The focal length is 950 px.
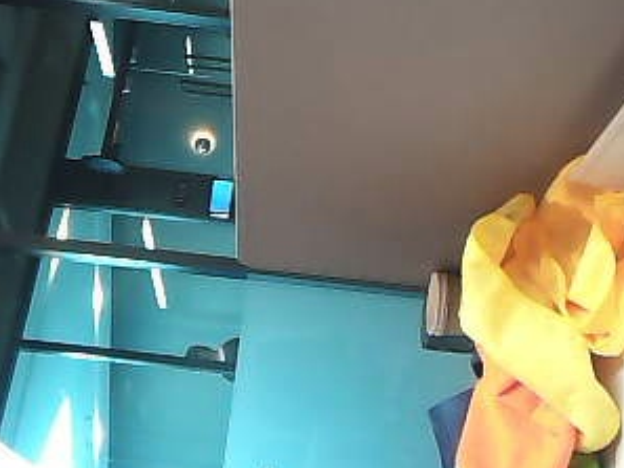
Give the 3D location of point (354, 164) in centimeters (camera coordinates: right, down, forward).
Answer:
(3.9, -6.4, 87.5)

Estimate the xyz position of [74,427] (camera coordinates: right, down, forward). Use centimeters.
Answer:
(-115.9, 94.0, 470.4)

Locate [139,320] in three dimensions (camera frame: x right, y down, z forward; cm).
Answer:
(-87.1, 43.4, 483.4)

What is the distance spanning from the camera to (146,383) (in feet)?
15.537

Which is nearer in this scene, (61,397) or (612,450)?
(612,450)

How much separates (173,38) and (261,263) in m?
4.450

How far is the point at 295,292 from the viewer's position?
328.2 centimetres

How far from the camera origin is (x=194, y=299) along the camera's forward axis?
4.825 m

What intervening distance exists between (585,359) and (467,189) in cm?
19.9

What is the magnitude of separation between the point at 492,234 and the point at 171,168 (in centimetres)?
449.9

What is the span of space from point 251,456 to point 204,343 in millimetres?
1717

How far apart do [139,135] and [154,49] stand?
526mm

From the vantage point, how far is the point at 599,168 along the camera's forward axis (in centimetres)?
77.3

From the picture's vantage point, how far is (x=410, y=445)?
9.828ft

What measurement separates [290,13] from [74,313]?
14.497 feet

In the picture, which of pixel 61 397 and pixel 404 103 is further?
pixel 61 397

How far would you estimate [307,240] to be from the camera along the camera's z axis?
1.063 meters

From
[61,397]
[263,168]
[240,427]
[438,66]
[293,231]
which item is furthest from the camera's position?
[61,397]

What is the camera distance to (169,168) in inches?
205.08

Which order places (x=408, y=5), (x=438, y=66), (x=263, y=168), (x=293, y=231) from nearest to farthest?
(x=408, y=5)
(x=438, y=66)
(x=263, y=168)
(x=293, y=231)

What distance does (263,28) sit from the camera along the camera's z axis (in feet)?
2.219

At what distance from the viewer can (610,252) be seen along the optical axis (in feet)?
2.511
